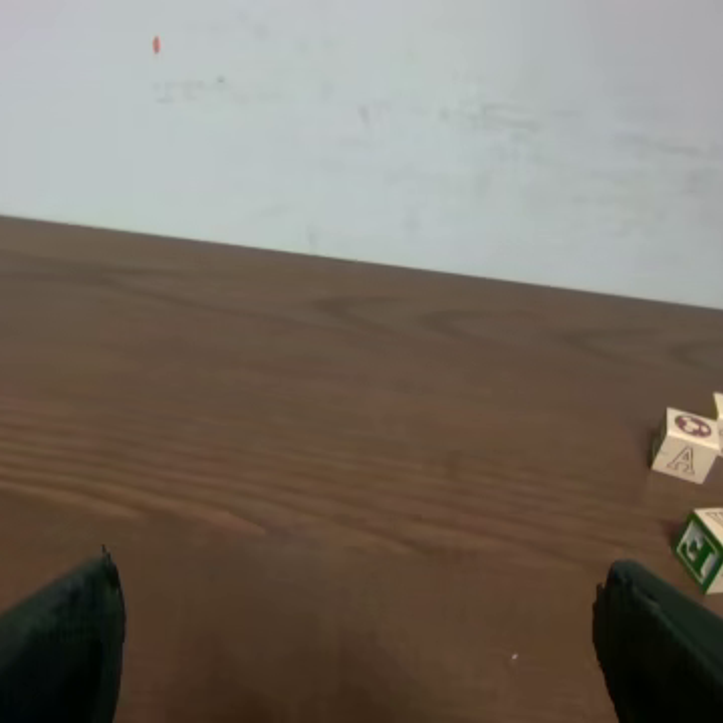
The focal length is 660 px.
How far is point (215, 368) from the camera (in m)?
0.438
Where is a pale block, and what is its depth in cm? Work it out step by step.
Location: (685, 444)
Endpoints: (677, 477), (696, 415)
Span in the image = √((696 − 677)² + (477 − 415)²) = 65 px
Physical span ≈ 3.9 cm
Depth = focal length × physical span / span in the image = 660 × 3.9 / 65 = 39.6 cm
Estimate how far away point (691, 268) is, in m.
0.597
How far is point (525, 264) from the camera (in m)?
0.607
